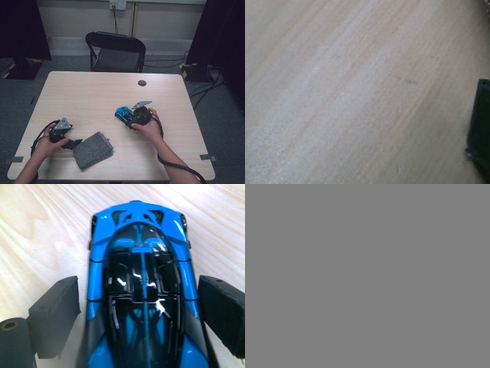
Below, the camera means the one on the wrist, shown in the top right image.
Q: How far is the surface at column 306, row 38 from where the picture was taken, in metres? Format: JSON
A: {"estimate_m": 0.117}
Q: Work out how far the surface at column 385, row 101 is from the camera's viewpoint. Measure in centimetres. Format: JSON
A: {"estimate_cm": 11.2}
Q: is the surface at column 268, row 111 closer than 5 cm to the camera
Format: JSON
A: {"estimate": false}
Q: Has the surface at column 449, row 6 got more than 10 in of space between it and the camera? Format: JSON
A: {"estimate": false}
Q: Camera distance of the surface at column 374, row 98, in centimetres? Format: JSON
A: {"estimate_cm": 11.2}
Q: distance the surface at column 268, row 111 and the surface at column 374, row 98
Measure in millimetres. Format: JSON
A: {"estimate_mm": 38}
